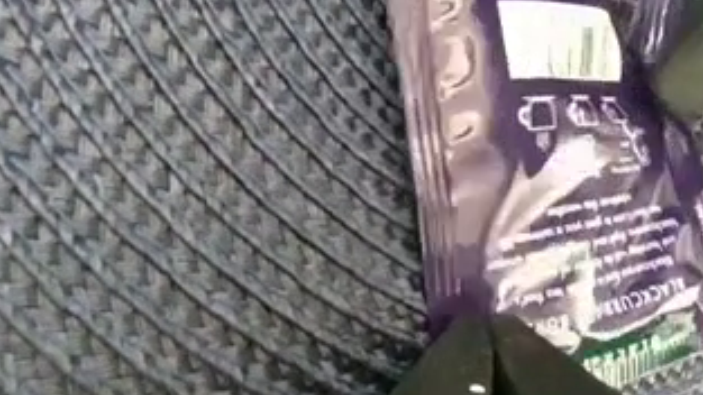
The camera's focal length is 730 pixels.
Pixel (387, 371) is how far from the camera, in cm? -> roughly 9 cm
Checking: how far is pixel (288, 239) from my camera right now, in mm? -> roughly 90 mm
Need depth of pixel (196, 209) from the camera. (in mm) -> roughly 88 mm
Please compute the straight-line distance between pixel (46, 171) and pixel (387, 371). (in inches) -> roughly 2 in
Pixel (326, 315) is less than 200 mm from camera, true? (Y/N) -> Y
